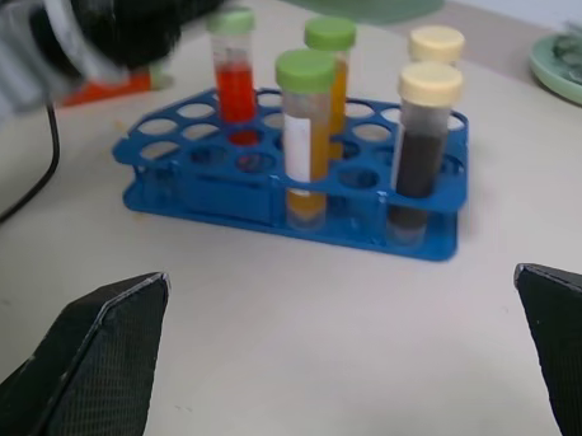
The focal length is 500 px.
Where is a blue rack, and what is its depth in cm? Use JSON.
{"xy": [205, 178], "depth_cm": 33.7}
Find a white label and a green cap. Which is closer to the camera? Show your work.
White label: pixel (297, 127), depth: about 28.2 cm
Green cap: pixel (325, 32), depth: about 31.2 cm
Comparison: 28.2 < 31.2
Closer to the camera: white label
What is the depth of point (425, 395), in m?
0.256
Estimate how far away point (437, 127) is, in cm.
26.1
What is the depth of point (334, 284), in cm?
31.6
